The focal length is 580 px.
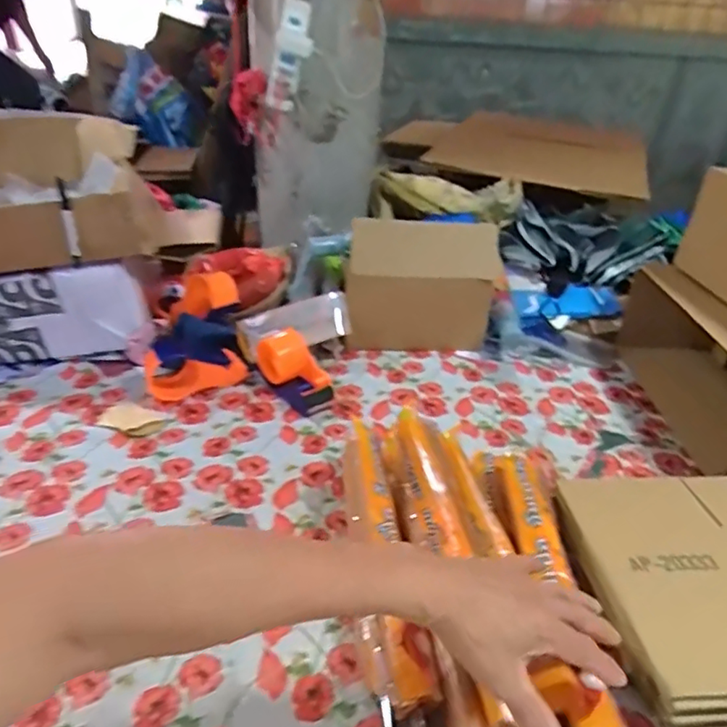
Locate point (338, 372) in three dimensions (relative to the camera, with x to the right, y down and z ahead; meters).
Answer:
(-0.043, 0.016, 1.000)

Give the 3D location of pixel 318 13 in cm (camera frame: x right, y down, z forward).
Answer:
(-9.8, -77.4, 128.2)

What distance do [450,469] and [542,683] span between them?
0.220 m

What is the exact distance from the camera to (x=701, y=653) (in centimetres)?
51.6

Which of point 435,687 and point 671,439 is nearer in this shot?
point 435,687

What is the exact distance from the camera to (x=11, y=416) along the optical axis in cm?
83.6

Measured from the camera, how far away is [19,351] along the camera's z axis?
3.092 ft

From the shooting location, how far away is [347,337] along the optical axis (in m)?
1.049

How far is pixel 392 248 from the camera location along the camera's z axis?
103.0 centimetres

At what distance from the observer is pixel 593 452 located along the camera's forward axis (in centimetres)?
84.0

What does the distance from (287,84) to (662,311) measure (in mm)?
914

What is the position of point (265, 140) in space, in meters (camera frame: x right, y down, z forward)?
(-0.232, -0.527, 1.372)

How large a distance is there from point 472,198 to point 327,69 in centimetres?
42.5

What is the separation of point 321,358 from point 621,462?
509mm

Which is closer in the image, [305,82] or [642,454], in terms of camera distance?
[642,454]

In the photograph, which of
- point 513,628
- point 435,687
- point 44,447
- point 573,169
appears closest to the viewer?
point 513,628

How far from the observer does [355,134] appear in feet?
4.499

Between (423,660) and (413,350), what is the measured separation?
0.654 meters

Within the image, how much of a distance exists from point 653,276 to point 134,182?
0.944 meters

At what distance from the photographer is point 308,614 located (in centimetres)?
35.1

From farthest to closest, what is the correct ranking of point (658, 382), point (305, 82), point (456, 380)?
point (305, 82) > point (658, 382) > point (456, 380)

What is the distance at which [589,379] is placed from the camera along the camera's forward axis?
101.7cm

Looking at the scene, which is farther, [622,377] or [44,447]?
[622,377]
